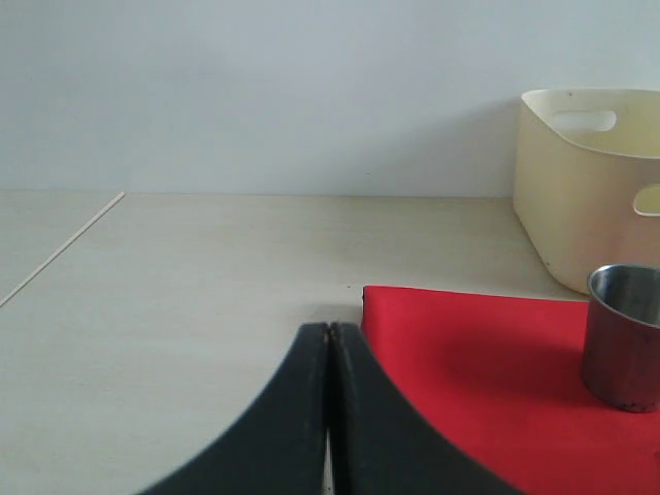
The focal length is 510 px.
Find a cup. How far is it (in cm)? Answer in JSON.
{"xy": [624, 334], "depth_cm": 33.0}
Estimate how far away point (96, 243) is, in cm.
59.7
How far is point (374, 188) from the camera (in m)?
0.700
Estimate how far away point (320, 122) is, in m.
0.665
